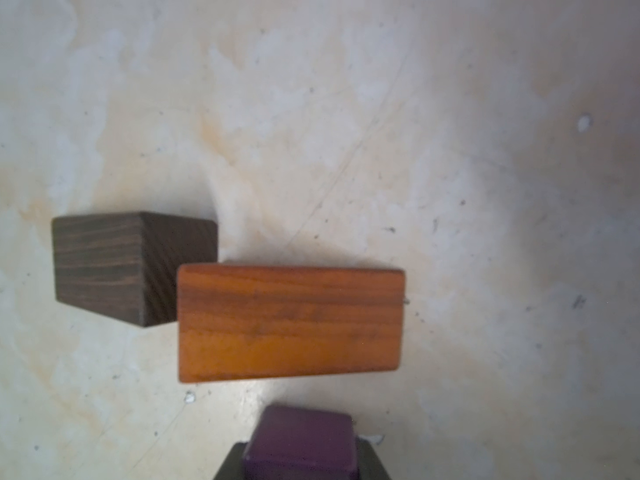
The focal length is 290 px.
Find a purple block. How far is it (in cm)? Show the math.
Pixel: (301, 472)
Endpoints: (244, 466), (356, 466)
Span in the image = 356 - 244 = 112 px
True span: about 2.9 cm
Distance = focal length * true span / span in the image = 290 * 2.9 / 112 = 7.5 cm
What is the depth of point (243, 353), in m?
0.079
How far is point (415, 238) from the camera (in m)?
0.090
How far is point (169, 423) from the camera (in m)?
0.111
